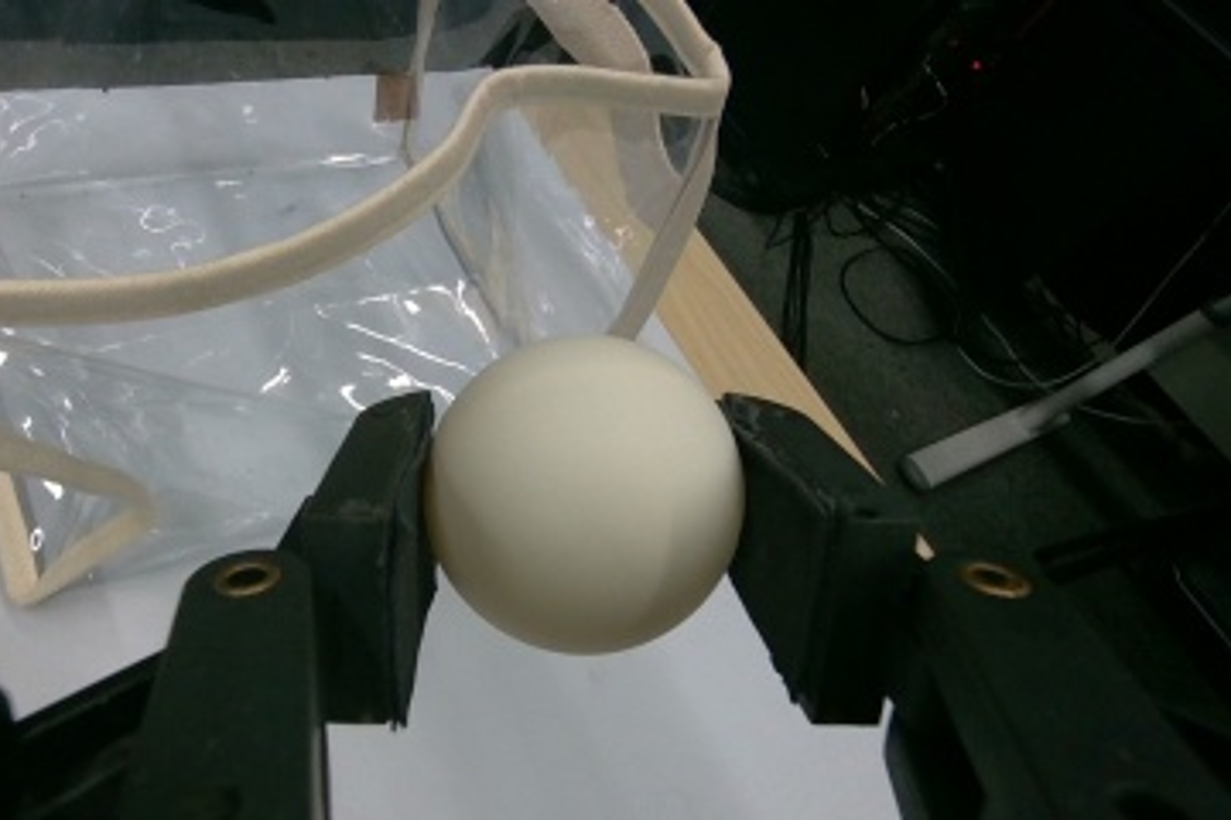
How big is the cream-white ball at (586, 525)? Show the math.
True size ≈ 3.8 cm
Edge pixels: (586, 339), (586, 654)
Size in pixels = 654 − 339 = 315 px
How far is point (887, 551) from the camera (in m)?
0.072
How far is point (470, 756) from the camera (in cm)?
27.9
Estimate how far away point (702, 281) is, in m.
0.494
